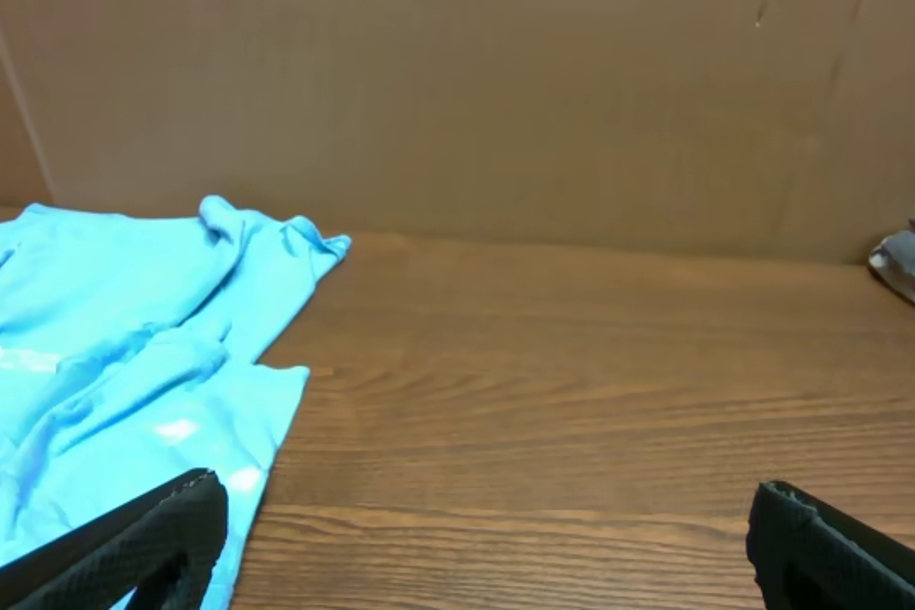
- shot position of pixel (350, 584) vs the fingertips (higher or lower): lower
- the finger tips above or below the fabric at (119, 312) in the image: below
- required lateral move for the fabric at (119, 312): left
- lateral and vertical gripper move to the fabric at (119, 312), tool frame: left by 10.9 inches, down by 4.4 inches
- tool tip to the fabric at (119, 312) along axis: 11.5 inches
